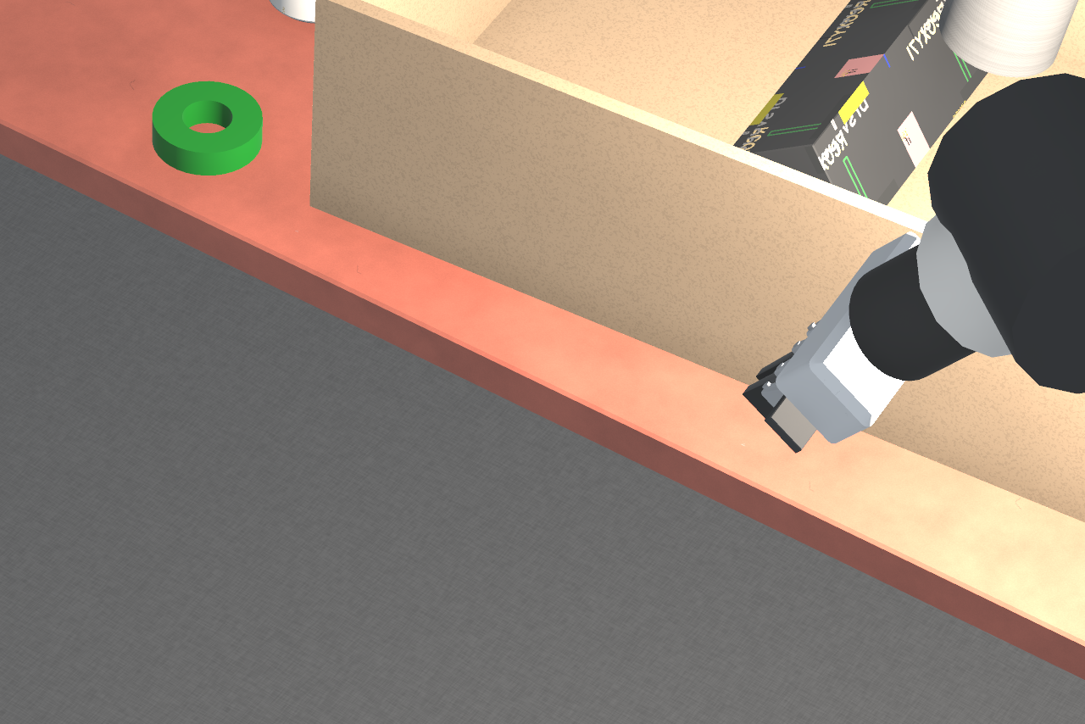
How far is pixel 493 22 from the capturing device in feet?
10.27

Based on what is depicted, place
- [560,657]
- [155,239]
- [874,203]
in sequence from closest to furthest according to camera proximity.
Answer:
1. [874,203]
2. [560,657]
3. [155,239]

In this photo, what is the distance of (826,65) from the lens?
3.00 metres

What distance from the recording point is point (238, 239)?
2.97 m

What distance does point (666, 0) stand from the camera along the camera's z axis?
3.15m

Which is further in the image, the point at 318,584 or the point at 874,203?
the point at 318,584

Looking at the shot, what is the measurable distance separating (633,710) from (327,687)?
0.765 feet

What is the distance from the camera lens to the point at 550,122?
284.2cm

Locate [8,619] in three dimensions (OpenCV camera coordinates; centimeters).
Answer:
(-40.9, 19.7, 365.1)

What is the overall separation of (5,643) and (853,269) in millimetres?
1062

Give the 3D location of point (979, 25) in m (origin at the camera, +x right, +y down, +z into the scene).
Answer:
(0.273, -0.210, 2.974)

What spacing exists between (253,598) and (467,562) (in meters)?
0.17

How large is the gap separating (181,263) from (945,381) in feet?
4.16

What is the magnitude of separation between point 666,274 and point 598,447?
96.0cm

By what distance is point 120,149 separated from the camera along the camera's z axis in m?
3.02

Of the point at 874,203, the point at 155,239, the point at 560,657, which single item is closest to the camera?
the point at 874,203

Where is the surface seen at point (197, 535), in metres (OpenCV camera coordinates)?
(-0.270, 0.136, 3.727)

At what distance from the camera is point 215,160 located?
3.00 metres

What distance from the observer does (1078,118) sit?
87.94 inches

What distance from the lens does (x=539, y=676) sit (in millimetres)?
3638

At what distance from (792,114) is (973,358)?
0.25m

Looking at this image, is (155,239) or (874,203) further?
(155,239)

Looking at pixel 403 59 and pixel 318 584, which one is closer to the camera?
pixel 403 59
